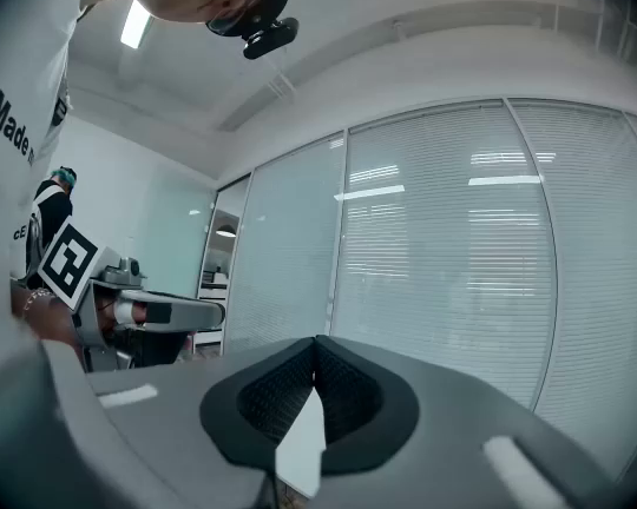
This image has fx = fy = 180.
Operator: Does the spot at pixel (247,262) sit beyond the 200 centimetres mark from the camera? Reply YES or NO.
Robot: NO
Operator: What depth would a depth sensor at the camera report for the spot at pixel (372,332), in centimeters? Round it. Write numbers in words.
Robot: ninety centimetres
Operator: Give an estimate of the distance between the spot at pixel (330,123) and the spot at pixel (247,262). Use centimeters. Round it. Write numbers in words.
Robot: one hundred fifty-seven centimetres
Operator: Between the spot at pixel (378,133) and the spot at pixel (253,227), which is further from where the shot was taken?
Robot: the spot at pixel (253,227)
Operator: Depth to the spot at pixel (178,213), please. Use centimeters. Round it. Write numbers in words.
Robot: two hundred fifteen centimetres
